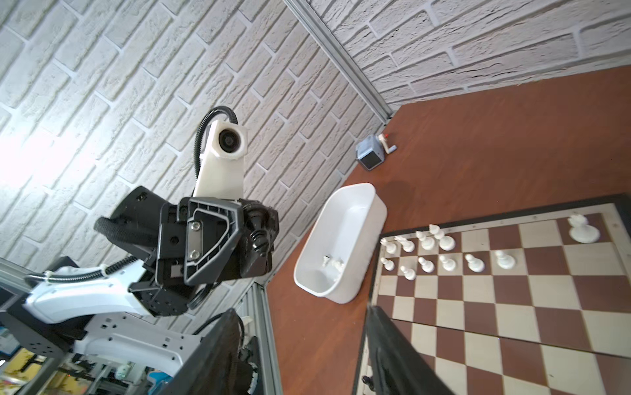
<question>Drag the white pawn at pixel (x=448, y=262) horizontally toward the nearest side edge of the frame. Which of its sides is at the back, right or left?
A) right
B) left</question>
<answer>B</answer>
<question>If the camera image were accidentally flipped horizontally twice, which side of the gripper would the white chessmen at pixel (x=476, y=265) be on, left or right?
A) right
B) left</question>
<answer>A</answer>
